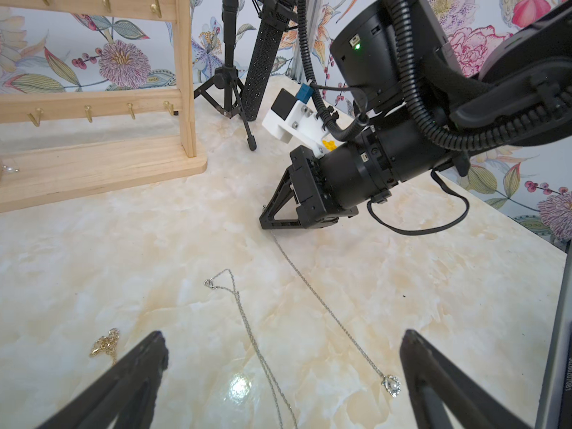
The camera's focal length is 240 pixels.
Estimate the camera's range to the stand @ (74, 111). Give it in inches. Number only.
9.9
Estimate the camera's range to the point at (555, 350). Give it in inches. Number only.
10.5
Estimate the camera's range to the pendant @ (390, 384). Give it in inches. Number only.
8.4
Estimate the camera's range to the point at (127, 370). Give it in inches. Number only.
2.9
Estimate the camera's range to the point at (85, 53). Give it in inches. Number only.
16.6
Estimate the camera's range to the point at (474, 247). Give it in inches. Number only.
14.0
